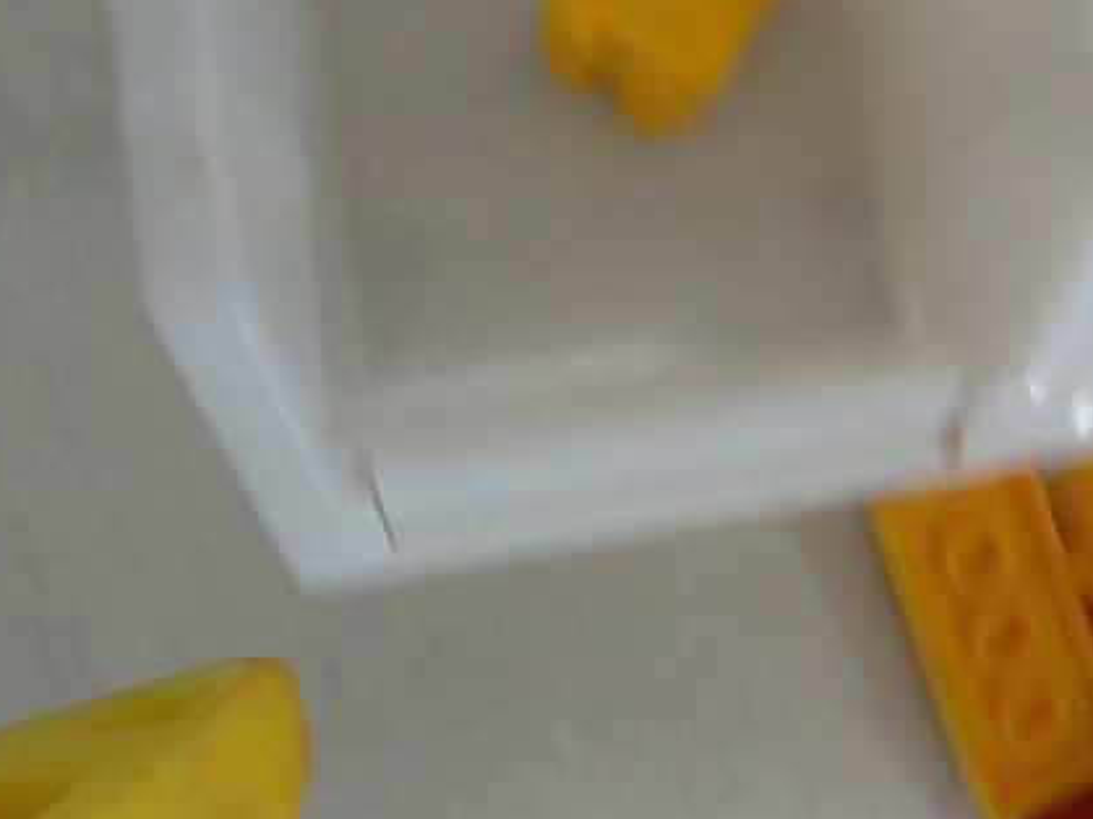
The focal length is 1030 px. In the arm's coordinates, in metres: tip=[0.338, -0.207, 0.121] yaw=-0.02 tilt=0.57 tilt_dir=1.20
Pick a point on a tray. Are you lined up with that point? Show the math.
Tray: at (196, 220)
Spot straight below the gripper: (589, 557)
Gap right in the picture ≈ -0.050 m
Gap up in the picture ≈ 0.048 m
Picture right, in the arm's axes = (cos(yaw), sin(yaw)) = (cos(-0.02), sin(-0.02)) = (1.000, -0.020)
Picture up, in the arm's axes = (-sin(yaw), cos(yaw)) = (0.020, 1.000)
Move = gap right × picture right + gap up × picture up = -0.050 × (1.000, -0.020) + 0.048 × (0.020, 1.000) = (-0.049, 0.049) m
Goal = tip + move = (0.338, -0.207) + (-0.049, 0.049) = (0.289, -0.158) m
Distance to move = √((-0.049)² + 0.049²) = 0.069 m
Lined up (within 0.02 m)? 0.069 ≥ 0.02, so no
